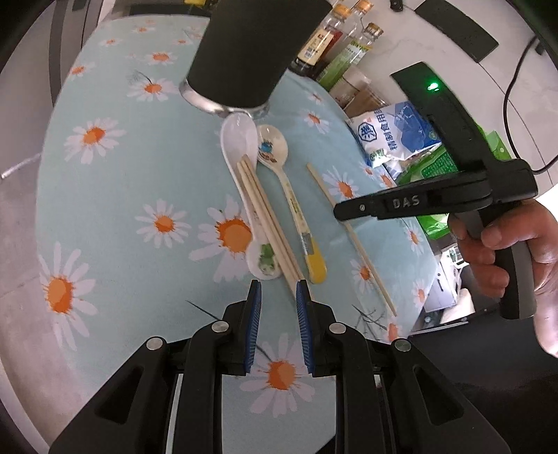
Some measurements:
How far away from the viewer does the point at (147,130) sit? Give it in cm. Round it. about 15 cm
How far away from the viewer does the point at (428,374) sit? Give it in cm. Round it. about 5 cm
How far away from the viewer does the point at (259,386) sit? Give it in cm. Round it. about 12 cm
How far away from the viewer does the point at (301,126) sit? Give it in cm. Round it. about 27 cm
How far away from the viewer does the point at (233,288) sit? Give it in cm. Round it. about 14 cm
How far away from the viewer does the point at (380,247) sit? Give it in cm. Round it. about 24 cm
